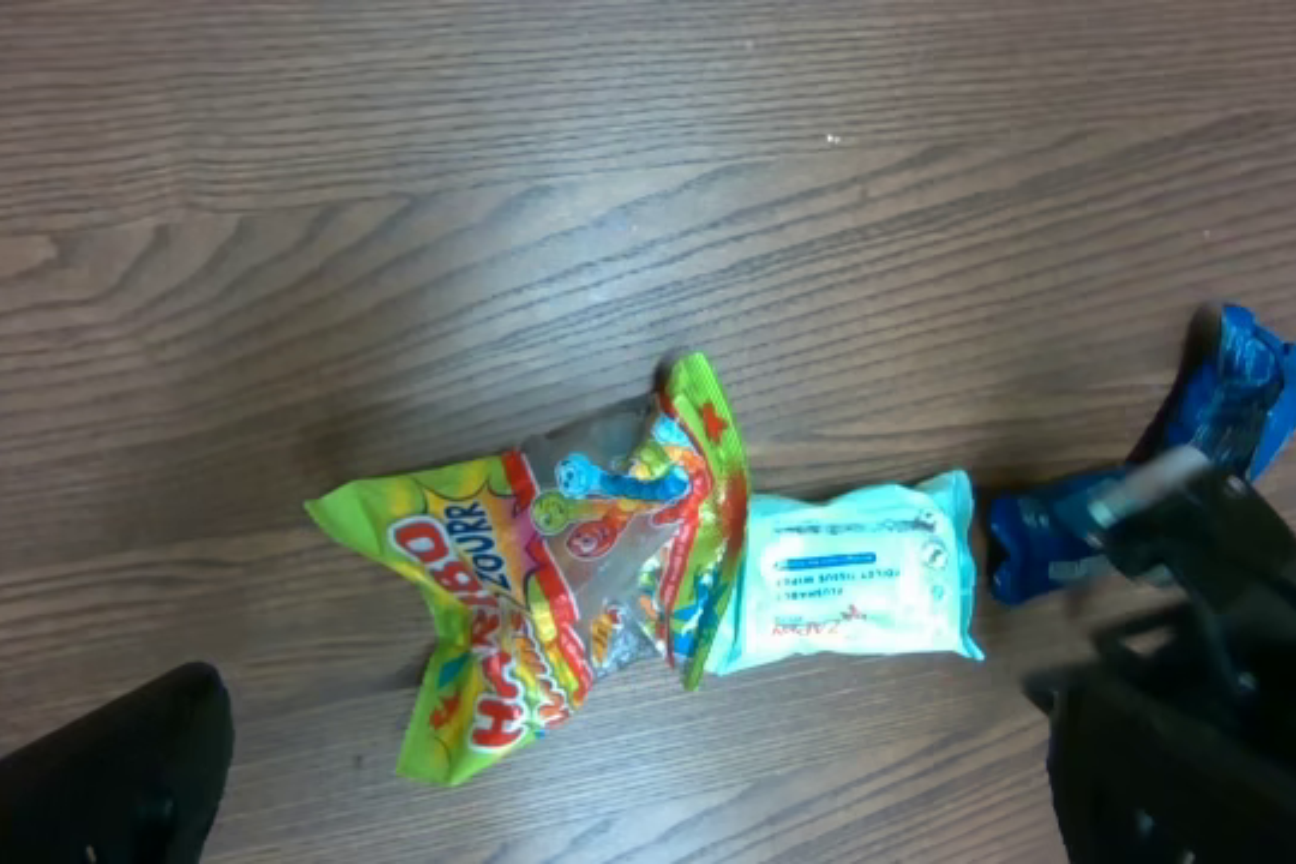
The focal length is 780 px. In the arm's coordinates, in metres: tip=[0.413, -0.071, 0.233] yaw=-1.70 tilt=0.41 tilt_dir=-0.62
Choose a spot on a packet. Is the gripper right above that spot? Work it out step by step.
Packet: pixel (858, 565)
Spot straight below the gripper: (519, 468)
Offset right in the picture ≈ 0.144 m
Offset up in the picture ≈ -0.045 m
Picture right, in the arm's axes = (cos(yaw), sin(yaw)) = (cos(-1.70), sin(-1.70)) = (-0.129, -0.992)
Picture up, in the arm's axes = (-sin(yaw), cos(yaw)) = (0.992, -0.129)
Move = offset right × picture right + offset up × picture up = 0.144 × (-0.129, -0.992) + (-0.045) × (0.992, -0.129) = (-0.063, -0.137) m
New position = tip + move = (0.413, -0.071) + (-0.063, -0.137) = (0.350, -0.208) m
Length of the move = √((-0.063)² + (-0.137)²) = 0.151 m
Lined up (within 0.02 m)? 0.151 ≥ 0.02, so no
